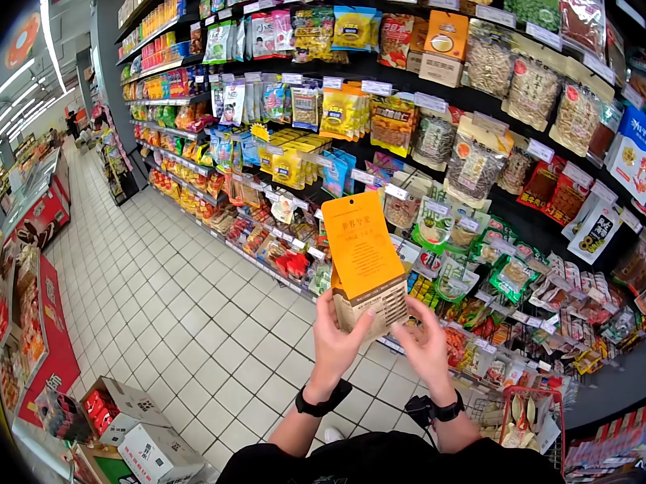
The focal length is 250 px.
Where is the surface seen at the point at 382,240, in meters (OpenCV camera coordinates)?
(0.096, -0.002, 0.397)

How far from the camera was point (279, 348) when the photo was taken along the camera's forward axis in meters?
1.524

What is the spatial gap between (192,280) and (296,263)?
0.942 m

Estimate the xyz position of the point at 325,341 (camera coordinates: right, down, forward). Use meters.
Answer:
(0.003, 0.147, 0.350)

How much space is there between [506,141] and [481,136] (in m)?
0.080

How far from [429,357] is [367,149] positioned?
944mm

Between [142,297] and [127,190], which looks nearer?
[142,297]

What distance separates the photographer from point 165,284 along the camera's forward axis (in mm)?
1795

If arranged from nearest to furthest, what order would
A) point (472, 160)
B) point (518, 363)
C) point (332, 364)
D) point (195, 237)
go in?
1. point (332, 364)
2. point (472, 160)
3. point (518, 363)
4. point (195, 237)

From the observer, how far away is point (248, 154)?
1.323 meters

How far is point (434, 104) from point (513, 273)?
745mm

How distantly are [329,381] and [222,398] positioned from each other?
135.3cm

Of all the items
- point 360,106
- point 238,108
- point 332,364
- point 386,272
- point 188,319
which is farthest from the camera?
point 188,319

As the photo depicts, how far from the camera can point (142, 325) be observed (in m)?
1.532

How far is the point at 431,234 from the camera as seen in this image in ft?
3.072

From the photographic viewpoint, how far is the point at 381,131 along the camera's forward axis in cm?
86.0

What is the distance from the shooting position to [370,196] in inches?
15.34

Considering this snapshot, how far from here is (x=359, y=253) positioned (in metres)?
0.379

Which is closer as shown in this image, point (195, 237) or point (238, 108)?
point (238, 108)

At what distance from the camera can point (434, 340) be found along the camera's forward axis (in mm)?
322

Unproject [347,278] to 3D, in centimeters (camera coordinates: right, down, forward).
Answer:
(3.5, 5.2, 35.8)

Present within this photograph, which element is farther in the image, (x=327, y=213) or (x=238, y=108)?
(x=238, y=108)

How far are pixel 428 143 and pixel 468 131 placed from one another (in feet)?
0.658
